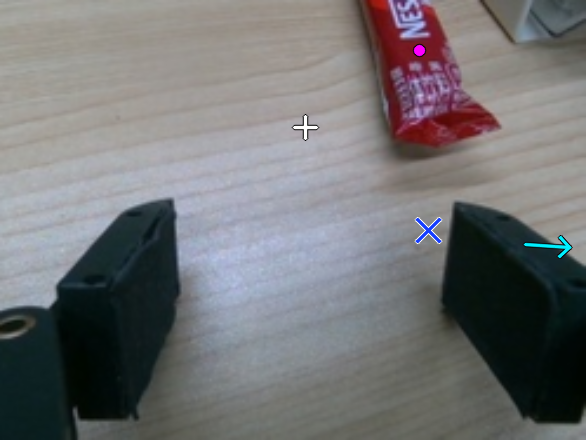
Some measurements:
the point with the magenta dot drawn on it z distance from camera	5.2 in
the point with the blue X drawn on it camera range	4.7 in
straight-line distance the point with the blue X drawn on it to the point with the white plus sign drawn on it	1.7 in
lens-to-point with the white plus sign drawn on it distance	5.2 in
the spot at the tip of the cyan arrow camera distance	4.8 in
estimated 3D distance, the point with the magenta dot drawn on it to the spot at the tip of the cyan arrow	2.6 in
